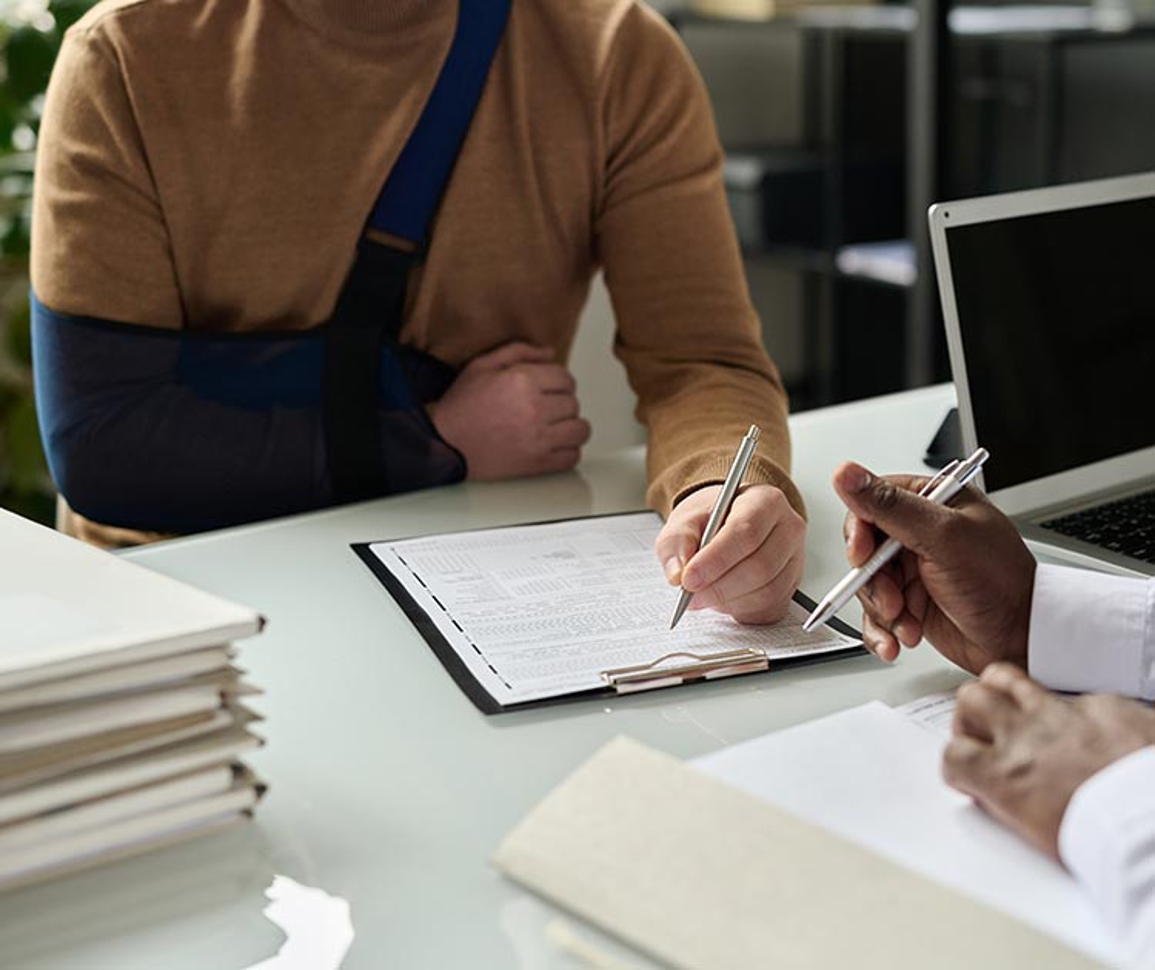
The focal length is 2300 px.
Question: Which is the longer object end to end, the clipboard metal clip or the silver pen @ [723, 505]?
Answer: The silver pen.

Question: Report the depth value at the clipboard. A rough figure will do.
Answer: 4 ft.

